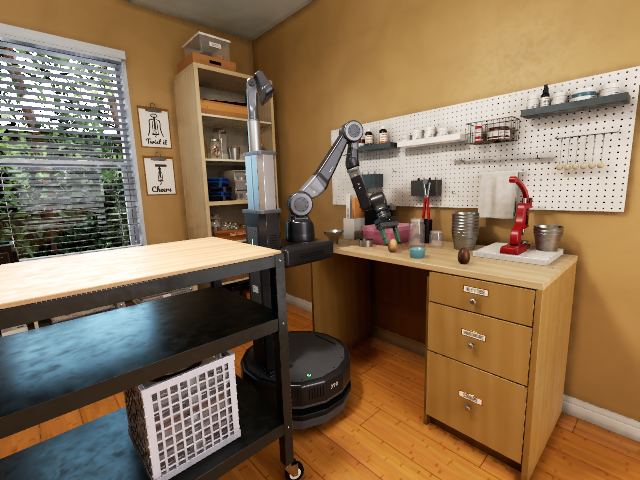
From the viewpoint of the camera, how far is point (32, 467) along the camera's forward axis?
3.245 feet

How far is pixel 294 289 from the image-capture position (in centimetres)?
300.8

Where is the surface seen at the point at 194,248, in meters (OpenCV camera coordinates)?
(-0.449, 0.030, 1.152)

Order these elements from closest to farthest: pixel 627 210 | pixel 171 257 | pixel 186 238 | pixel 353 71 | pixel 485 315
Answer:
pixel 171 257 < pixel 485 315 < pixel 627 210 < pixel 353 71 < pixel 186 238

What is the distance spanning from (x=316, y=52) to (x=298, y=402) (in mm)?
2338

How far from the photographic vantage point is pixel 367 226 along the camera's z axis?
1841 millimetres

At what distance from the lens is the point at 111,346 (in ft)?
2.996

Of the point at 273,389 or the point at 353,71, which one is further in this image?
the point at 353,71

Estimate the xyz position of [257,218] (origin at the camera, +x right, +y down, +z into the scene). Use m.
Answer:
(-0.265, -0.091, 1.364)

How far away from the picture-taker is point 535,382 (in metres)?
1.102

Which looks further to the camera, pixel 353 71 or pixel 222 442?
pixel 353 71

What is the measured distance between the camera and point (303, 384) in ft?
4.578

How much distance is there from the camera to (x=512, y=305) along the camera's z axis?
3.671 feet

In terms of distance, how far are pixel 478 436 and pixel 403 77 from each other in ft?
6.119

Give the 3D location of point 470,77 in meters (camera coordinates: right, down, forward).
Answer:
(0.770, -0.831, 1.646)

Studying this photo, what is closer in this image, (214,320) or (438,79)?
(214,320)

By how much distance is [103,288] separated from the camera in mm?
732

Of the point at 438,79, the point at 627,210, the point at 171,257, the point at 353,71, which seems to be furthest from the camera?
the point at 353,71

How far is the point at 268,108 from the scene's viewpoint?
8.937ft

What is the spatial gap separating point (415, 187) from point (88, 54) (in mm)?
2334

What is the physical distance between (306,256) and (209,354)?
2.133ft

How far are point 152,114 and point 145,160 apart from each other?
1.176 feet

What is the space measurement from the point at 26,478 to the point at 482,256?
1767 mm
